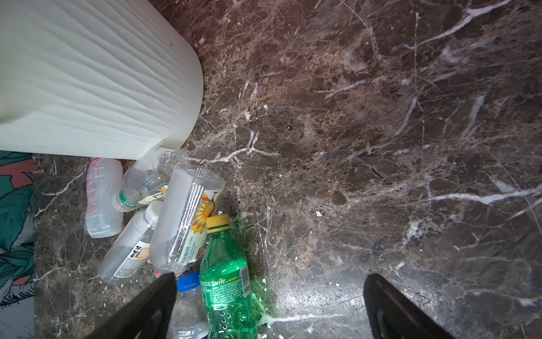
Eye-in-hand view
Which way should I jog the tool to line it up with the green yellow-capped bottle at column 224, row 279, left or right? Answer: Left.
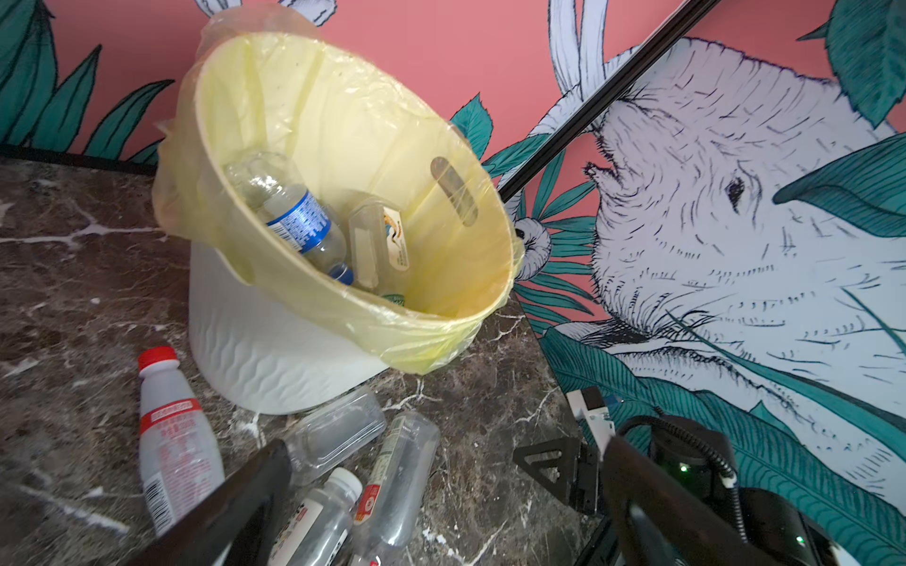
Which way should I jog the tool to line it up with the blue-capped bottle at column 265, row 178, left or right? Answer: Left.
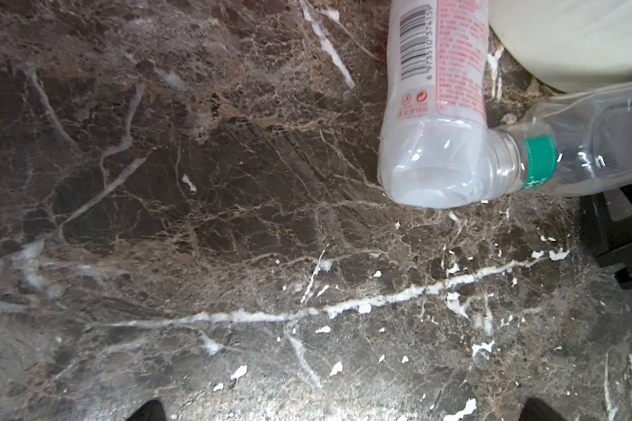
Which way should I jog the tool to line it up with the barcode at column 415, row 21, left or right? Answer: Right.
